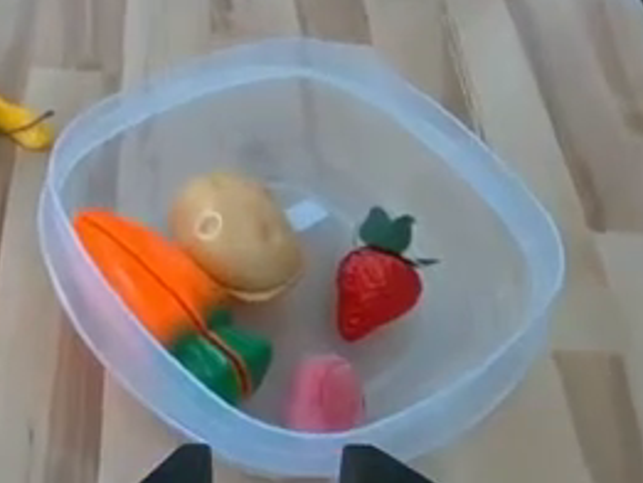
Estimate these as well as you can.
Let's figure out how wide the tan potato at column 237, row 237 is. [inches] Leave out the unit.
1.4
